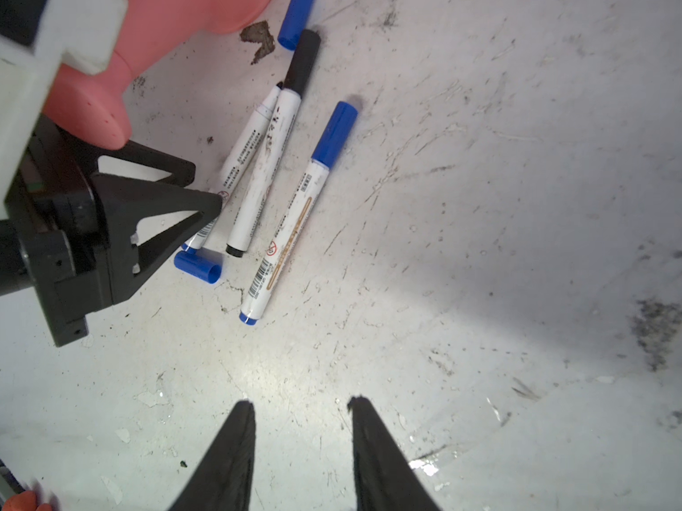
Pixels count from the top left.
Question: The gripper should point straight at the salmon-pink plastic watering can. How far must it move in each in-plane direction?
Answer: 3.6 in to the left / 3.1 in up

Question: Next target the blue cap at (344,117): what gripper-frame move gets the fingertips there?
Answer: 1.1 in to the right / 2.8 in up / 4.7 in forward

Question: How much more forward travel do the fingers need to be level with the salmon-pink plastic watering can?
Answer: ~3.3 in

